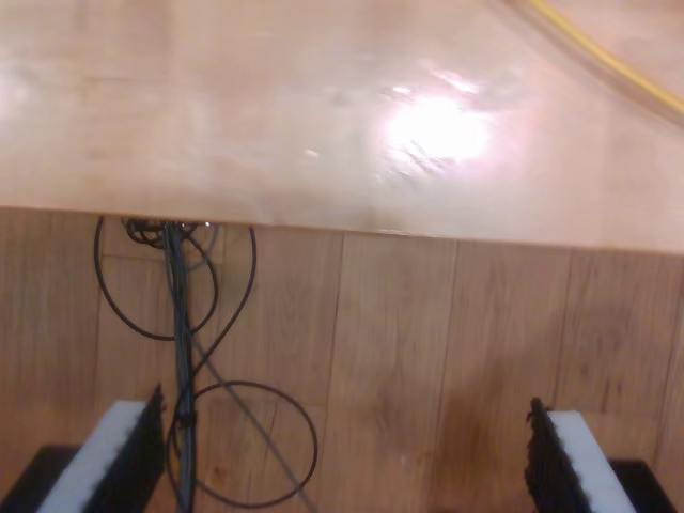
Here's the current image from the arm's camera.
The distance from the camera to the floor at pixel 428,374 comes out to 120 cm.
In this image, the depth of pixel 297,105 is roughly 26 cm.
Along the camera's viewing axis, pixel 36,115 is 25 cm out.
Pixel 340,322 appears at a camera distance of 118 cm.
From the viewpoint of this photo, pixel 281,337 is 118 cm away.
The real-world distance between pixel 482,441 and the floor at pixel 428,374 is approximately 17 cm.
